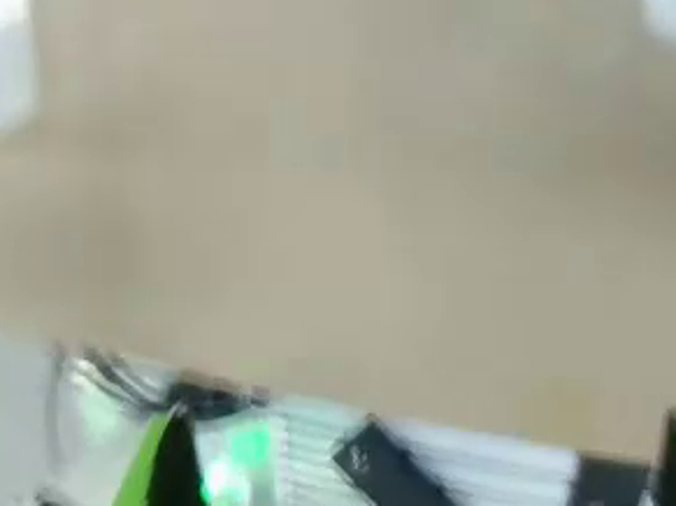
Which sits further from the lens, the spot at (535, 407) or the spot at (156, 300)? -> the spot at (156, 300)
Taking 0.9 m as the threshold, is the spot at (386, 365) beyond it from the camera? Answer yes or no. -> no
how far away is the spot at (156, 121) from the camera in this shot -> 0.535 m
